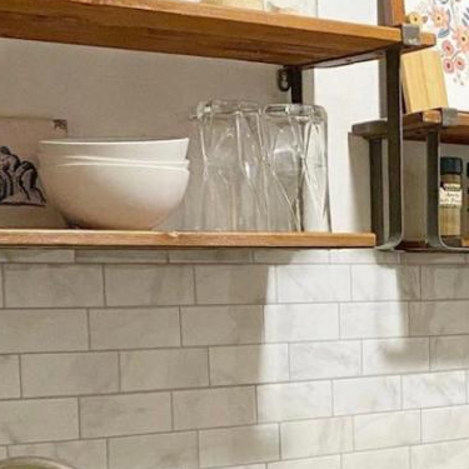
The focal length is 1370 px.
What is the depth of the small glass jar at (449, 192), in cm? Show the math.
Edge pixels: (451, 155), (451, 239)
Real size ≈ 13.1 cm
Size in pixels = 239 − 155 = 84 px
Distance from the camera = focal length × real size ÷ size in pixels = 1370 × 13.1 ÷ 84 = 213.7 cm
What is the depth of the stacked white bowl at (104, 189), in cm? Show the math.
Edge pixels: (40, 183), (188, 183)
Real size ≈ 18.1 cm
Size in pixels = 188 − 40 = 148 px
Distance from the camera = focal length × real size ÷ size in pixels = 1370 × 18.1 ÷ 148 = 167.5 cm
